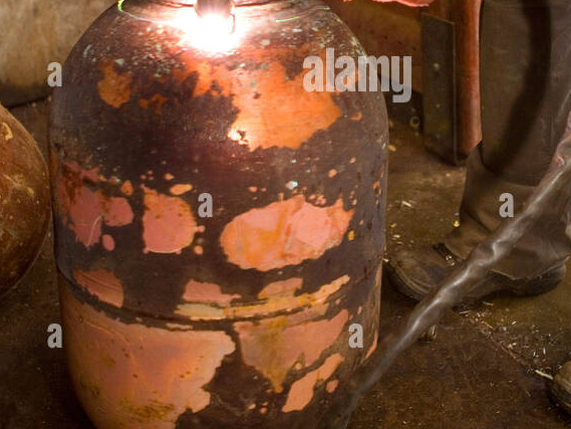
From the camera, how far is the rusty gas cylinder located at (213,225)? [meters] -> 0.894 m, roughly.
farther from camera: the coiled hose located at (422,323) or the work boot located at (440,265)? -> I think the work boot.
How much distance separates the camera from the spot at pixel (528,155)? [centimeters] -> It's roughly 132.7 cm from the lens.
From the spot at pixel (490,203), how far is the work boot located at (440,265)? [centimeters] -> About 11.4 cm, straight-line.
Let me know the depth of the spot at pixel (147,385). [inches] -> 38.5 in from the camera.
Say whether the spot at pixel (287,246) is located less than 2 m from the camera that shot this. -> yes
